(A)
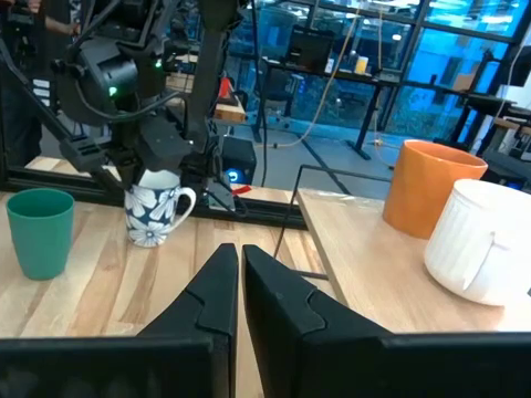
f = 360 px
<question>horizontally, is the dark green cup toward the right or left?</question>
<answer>left</answer>
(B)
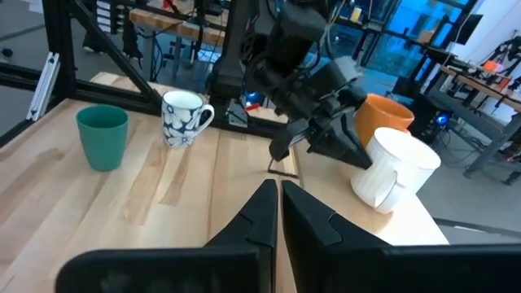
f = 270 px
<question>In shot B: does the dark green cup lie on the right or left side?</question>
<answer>left</answer>
